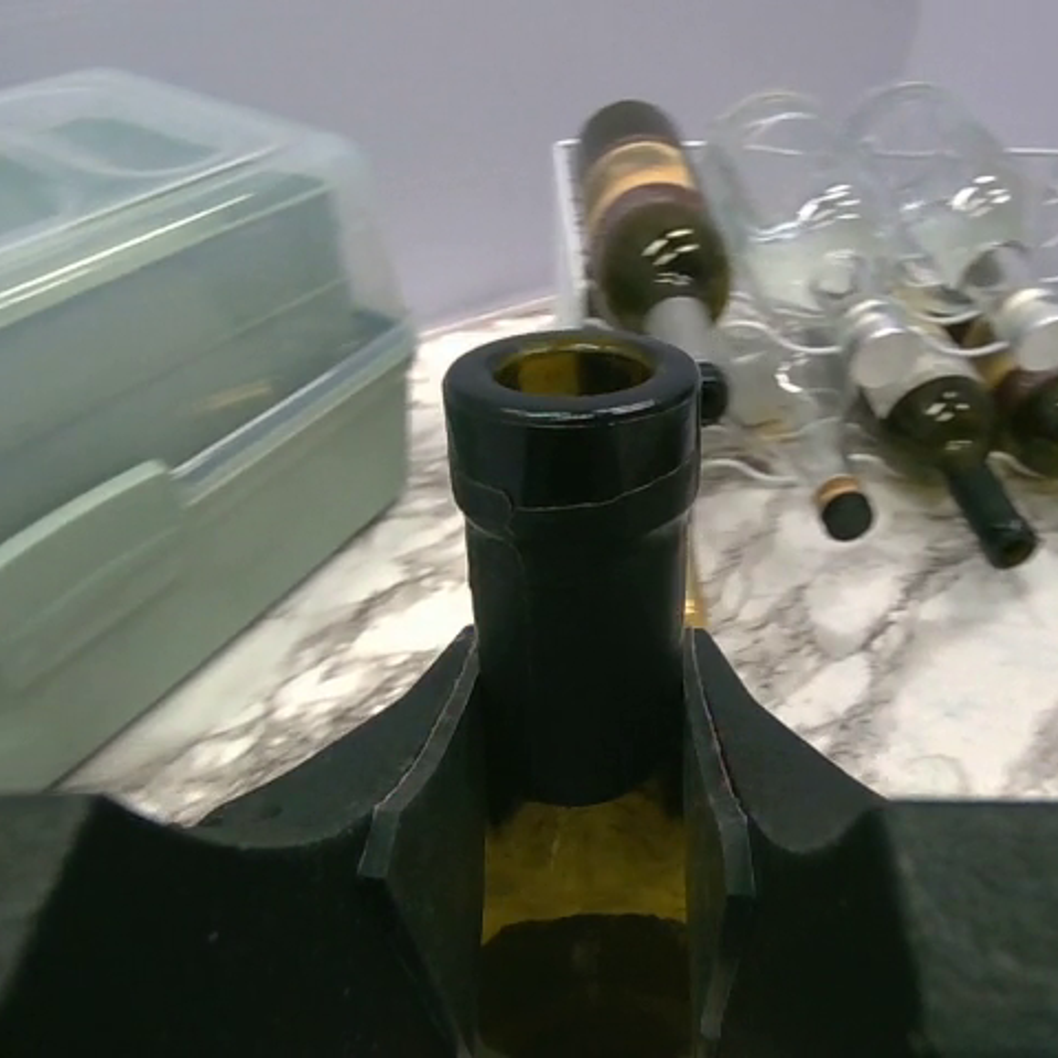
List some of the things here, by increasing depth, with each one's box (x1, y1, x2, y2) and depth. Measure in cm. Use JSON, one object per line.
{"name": "wine bottle", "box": [443, 331, 701, 1058], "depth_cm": 8.9}
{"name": "wine bottle", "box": [575, 99, 732, 425], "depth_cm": 42.7}
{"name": "wine bottle", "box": [785, 348, 875, 542], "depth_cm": 49.5}
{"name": "clear glass bottle", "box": [701, 93, 890, 337], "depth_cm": 50.0}
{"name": "wine bottle", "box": [811, 258, 1038, 569], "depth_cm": 52.6}

